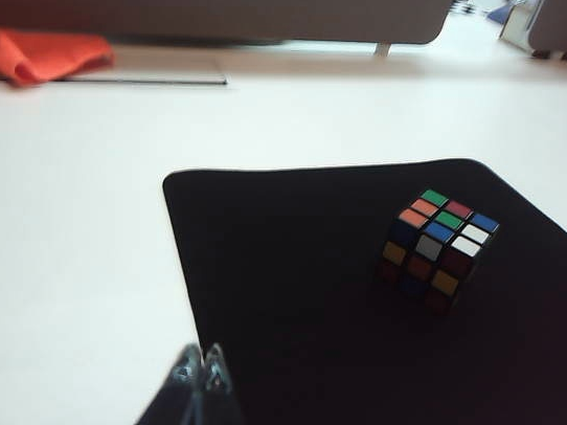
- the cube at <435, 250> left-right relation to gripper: Right.
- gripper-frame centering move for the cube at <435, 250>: Right by 13.4 cm; down by 12.3 cm.
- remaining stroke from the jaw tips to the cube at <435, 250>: 19.6 cm.
